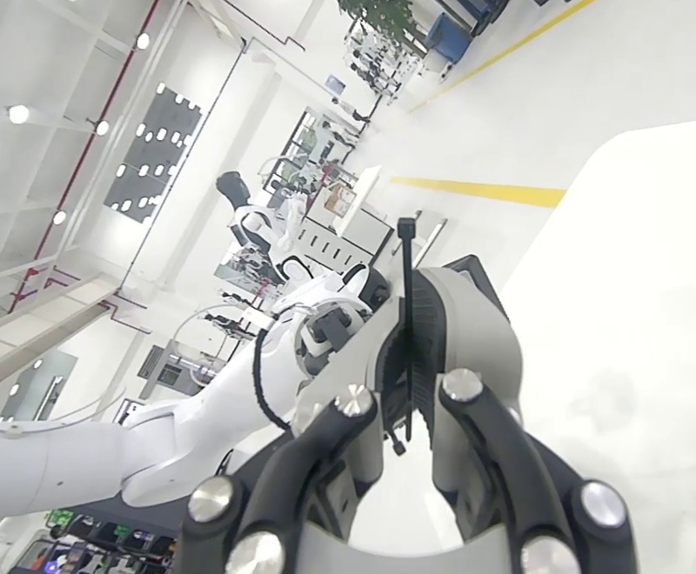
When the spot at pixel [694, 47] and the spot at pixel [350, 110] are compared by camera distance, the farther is the spot at pixel [350, 110].
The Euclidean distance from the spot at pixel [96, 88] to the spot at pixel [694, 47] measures 709 cm.
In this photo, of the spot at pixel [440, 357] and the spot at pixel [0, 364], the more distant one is the spot at pixel [0, 364].
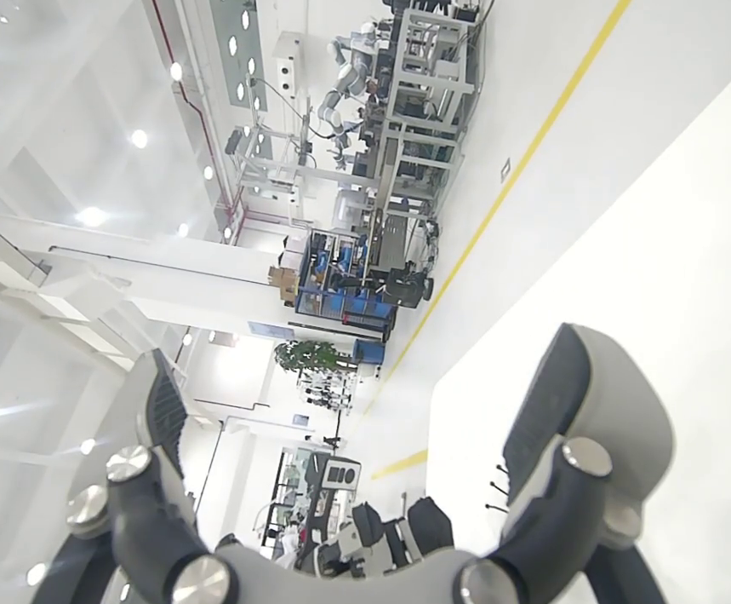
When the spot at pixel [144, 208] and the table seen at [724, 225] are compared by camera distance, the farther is the spot at pixel [144, 208].
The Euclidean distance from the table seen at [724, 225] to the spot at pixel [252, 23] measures 738 cm.
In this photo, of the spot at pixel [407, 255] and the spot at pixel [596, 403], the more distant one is the spot at pixel [407, 255].
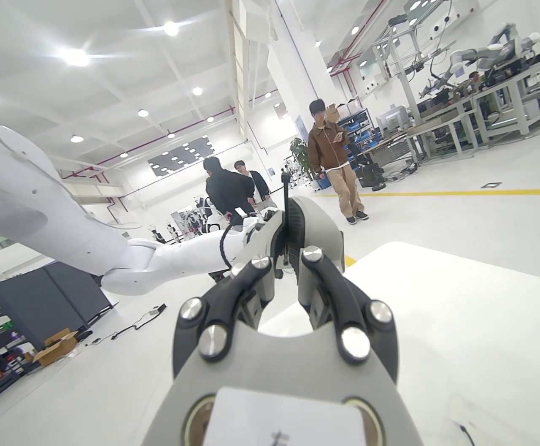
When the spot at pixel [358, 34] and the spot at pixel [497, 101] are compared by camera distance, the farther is the spot at pixel [358, 34].
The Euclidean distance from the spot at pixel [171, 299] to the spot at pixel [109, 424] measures 190 cm.
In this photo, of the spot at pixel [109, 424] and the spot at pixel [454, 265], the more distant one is the spot at pixel [109, 424].
